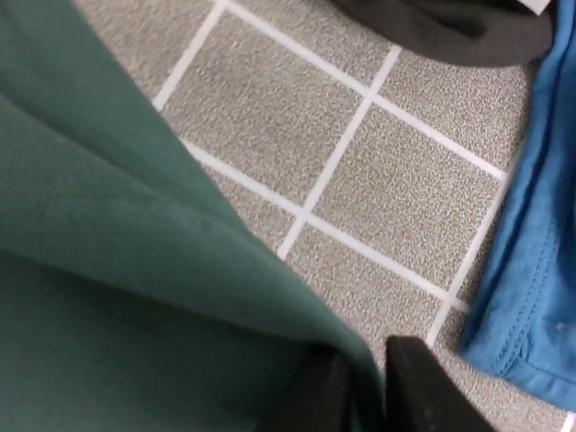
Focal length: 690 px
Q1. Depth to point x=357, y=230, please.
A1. 20.0 centimetres

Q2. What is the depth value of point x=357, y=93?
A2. 20.4 centimetres

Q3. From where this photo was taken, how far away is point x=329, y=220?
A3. 20.0 centimetres

